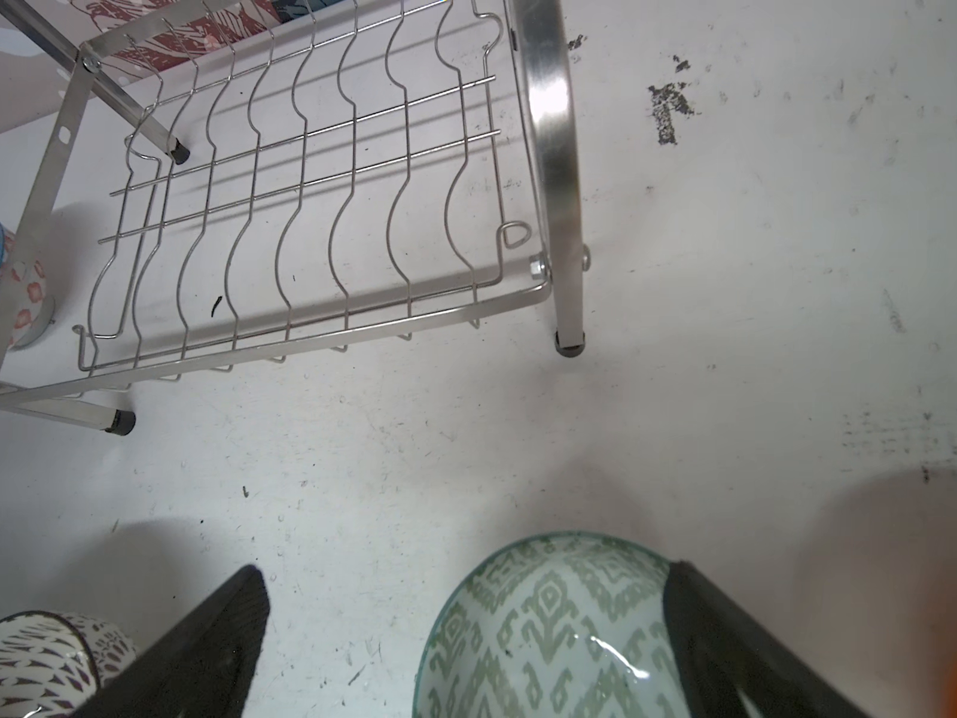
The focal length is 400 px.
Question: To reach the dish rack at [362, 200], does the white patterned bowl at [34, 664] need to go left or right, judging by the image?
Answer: right

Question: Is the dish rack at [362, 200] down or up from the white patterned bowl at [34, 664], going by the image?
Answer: up

